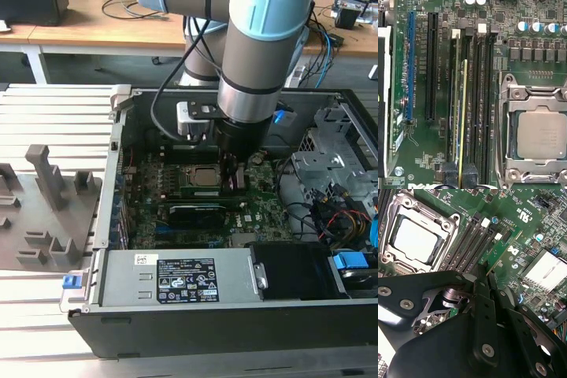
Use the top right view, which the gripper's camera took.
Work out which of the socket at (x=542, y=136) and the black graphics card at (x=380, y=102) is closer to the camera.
the black graphics card
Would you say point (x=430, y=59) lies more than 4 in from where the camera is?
yes
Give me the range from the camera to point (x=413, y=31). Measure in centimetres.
19.3 cm
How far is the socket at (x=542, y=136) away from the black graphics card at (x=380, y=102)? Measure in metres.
0.142 m
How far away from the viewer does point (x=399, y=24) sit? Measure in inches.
5.4 in
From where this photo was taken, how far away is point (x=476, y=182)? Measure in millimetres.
137 mm
